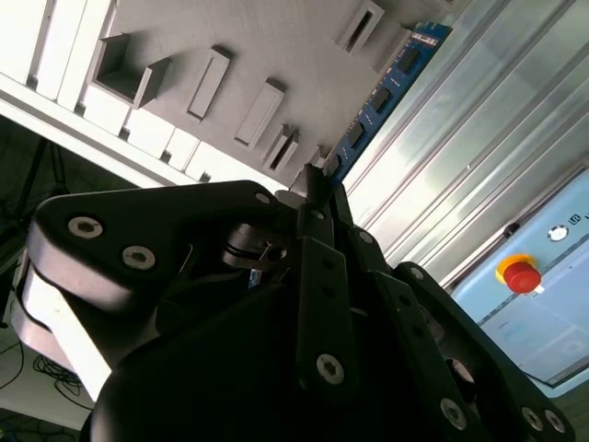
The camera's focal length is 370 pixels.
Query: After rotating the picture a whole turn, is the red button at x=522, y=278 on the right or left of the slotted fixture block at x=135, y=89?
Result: right
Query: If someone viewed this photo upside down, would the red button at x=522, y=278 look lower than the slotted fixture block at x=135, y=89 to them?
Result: no
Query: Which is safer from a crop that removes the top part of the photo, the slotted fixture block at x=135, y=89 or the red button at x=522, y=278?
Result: the red button
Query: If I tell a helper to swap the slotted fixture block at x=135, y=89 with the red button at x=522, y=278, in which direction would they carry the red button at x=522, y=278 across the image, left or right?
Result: left
